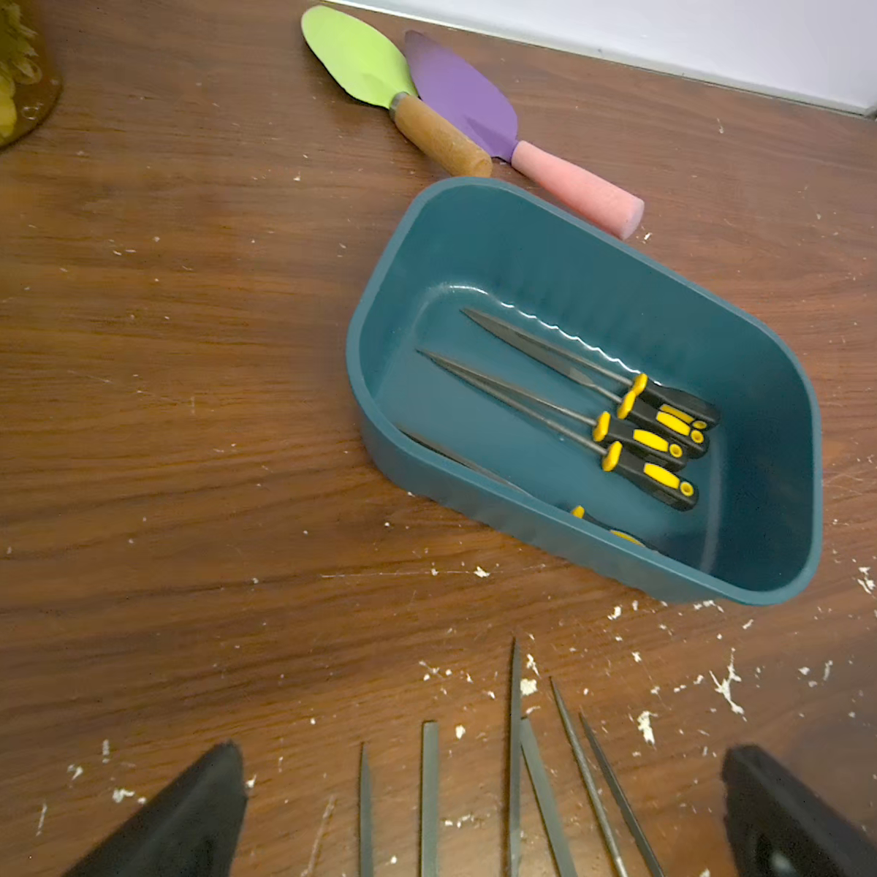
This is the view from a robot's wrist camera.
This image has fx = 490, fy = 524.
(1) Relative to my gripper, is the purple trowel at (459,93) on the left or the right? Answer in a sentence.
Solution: To center on the purple trowel at (459,93), the arm must translate left.
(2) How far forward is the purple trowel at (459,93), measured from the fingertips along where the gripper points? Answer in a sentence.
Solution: The along-axis distance from the fingertips to the purple trowel at (459,93) works out to 0.391m.
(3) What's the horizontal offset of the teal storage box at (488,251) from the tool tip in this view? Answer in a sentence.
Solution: The lateral shift required before the jaws line up with the teal storage box at (488,251) is 0.007m right.
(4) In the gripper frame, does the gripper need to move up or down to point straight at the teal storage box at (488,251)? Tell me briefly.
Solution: Shift up.
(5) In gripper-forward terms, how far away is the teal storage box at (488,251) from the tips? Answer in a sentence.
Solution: Moving straight along its axis, the tool tip reaches the level of the teal storage box at (488,251) after 0.244m.
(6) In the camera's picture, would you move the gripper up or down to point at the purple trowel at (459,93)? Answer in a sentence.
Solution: From the wrist cam's viewpoint, getting the tool on the purple trowel at (459,93) means going up.
